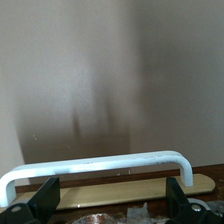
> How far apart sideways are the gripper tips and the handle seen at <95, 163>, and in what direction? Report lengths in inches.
left: 0.5
